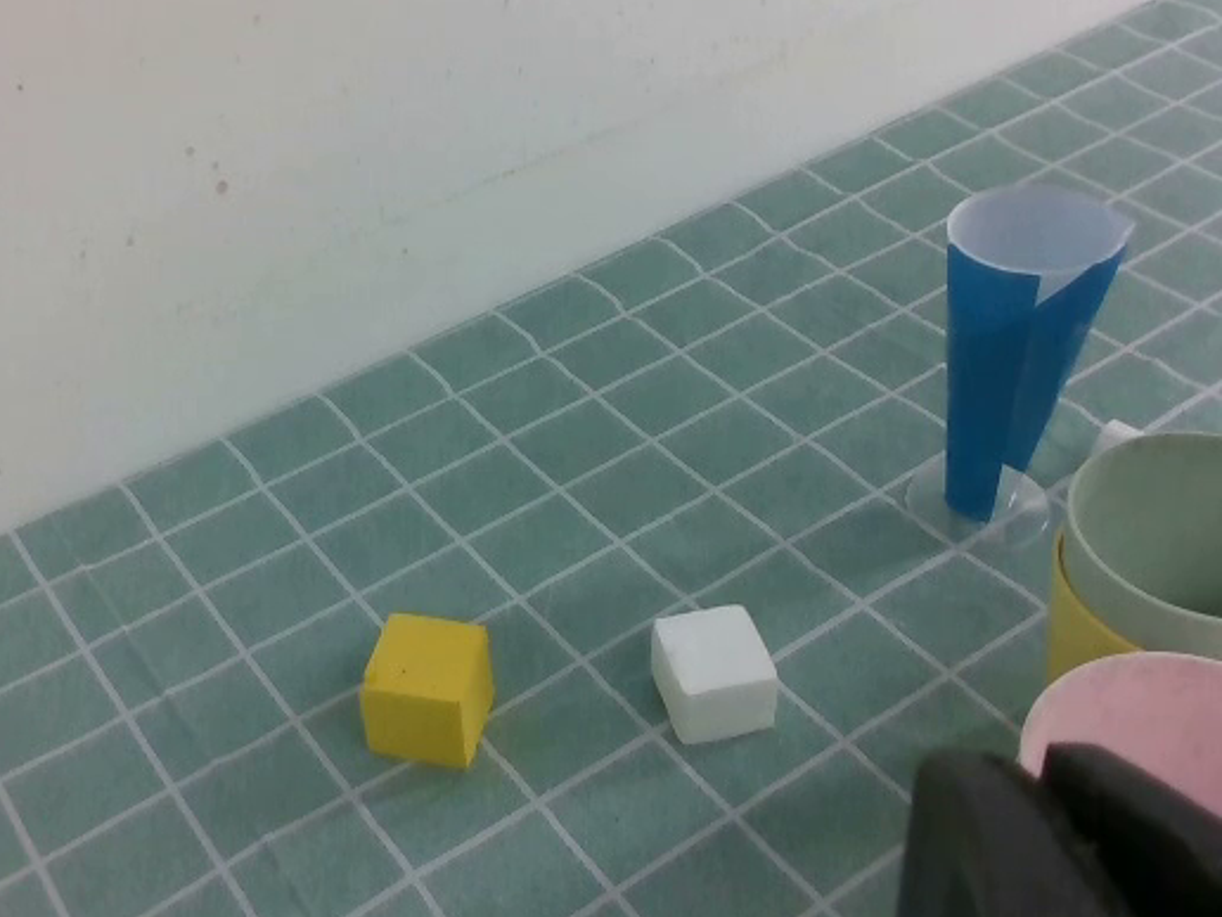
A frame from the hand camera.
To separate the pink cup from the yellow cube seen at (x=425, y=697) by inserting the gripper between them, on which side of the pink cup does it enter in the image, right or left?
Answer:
Left
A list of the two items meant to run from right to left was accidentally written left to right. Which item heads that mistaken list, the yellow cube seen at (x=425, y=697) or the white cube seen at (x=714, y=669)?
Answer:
The yellow cube
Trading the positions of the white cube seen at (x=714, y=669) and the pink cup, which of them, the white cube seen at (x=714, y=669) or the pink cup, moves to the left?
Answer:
The pink cup
